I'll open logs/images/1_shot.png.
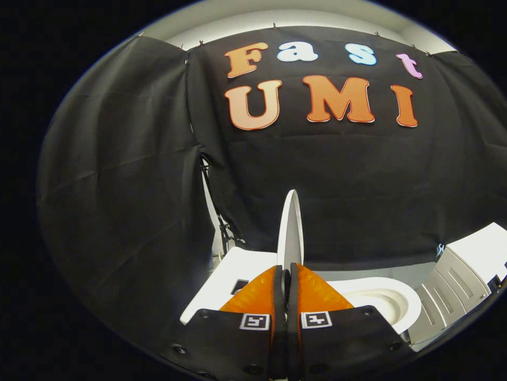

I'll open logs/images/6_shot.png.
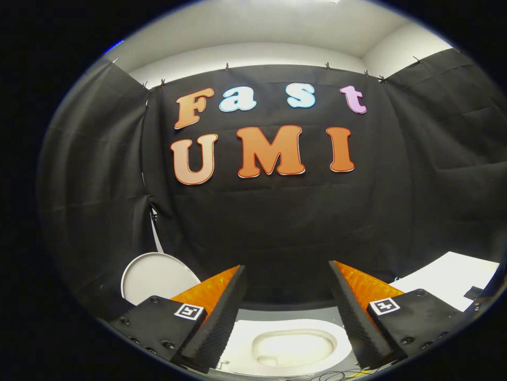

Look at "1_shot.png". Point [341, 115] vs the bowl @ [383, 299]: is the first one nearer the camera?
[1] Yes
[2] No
[2] No

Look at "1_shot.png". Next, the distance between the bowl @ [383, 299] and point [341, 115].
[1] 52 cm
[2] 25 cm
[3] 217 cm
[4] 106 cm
[4] 106 cm

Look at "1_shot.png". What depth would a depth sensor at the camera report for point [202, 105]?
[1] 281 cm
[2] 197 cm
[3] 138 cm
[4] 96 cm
[4] 96 cm

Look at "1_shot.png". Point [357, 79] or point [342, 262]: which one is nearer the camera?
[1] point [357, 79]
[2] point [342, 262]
[1] point [357, 79]

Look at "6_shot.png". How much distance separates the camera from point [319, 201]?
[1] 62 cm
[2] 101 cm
[2] 101 cm

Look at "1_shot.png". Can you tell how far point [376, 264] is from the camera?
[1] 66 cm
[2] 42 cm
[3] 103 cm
[3] 103 cm

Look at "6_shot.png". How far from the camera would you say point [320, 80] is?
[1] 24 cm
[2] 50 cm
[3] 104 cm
[3] 104 cm

